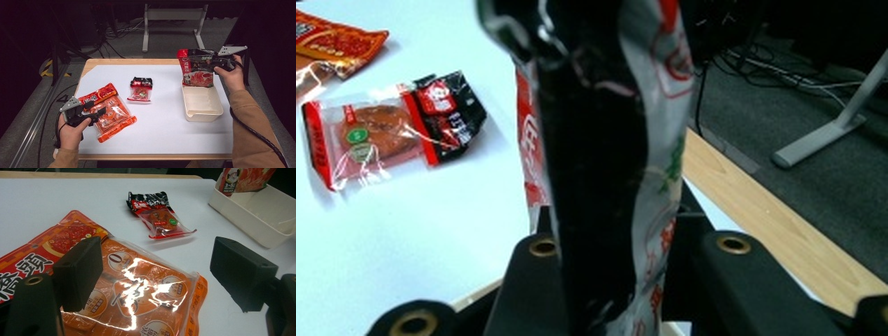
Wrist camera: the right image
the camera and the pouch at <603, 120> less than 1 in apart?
no

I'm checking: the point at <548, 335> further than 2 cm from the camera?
yes

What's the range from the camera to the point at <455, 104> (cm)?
It's roughly 38.2 cm from the lens.

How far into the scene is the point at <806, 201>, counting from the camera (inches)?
That's 49.7 in.

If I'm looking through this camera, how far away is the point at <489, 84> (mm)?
About 427 mm.

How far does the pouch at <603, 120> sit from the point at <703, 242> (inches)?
~1.6 in

